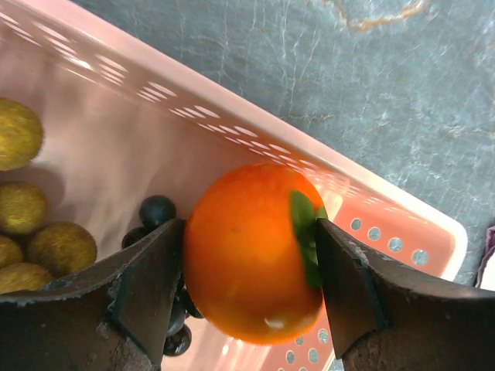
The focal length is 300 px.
I'd like to know the width of the orange green-topped persimmon at pixel (251, 277). [centimetres]
5.6 cm

which one closer to camera, the orange green-topped persimmon at pixel (251, 277) or the pink basket?
the orange green-topped persimmon

